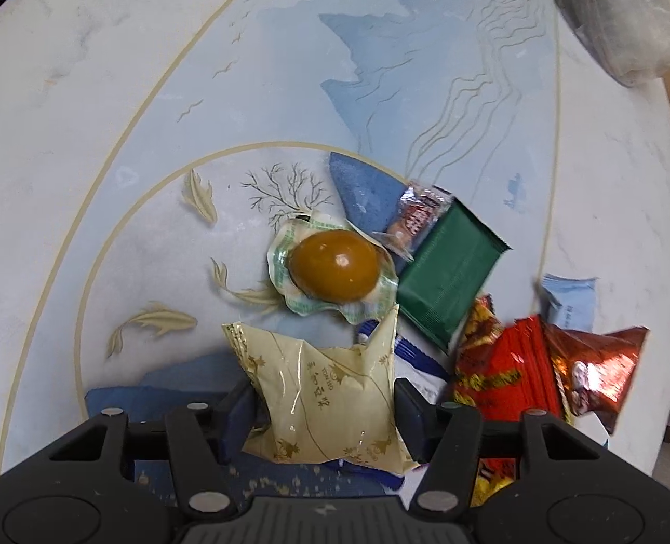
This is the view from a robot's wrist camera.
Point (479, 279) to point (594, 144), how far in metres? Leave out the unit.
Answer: 0.245
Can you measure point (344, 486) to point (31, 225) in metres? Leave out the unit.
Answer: 0.232
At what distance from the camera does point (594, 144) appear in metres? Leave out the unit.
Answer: 0.325
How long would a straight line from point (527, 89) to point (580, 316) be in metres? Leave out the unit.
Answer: 0.208
